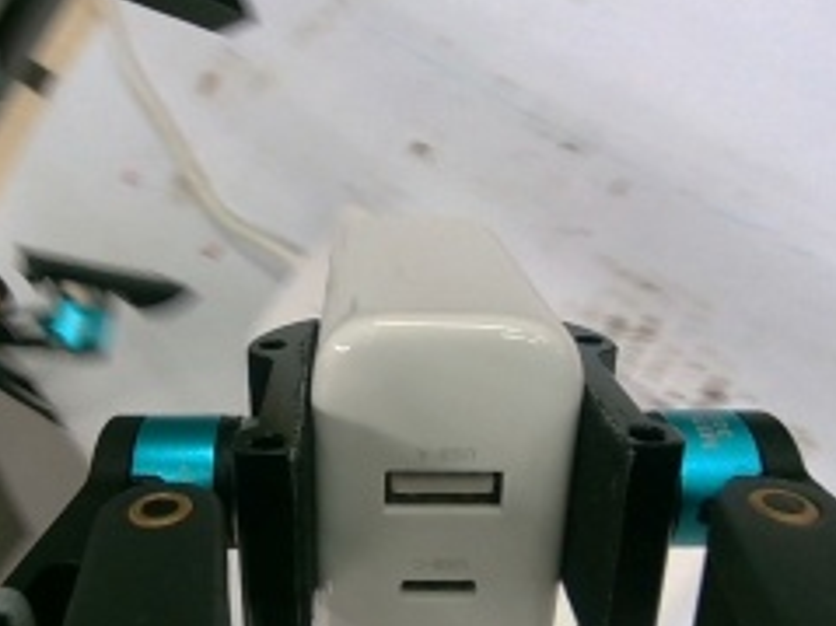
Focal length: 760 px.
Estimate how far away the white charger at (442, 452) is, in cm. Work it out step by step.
True span ≈ 2.9 cm
Opposite edges: (316, 452), (571, 452)
Span in pixels = 571 − 316 = 255 px
Depth = focal length × true span ÷ span in pixels = 760 × 2.9 ÷ 255 = 8.6 cm
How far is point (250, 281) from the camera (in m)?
0.42
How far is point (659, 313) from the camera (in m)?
0.30
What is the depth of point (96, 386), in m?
0.46
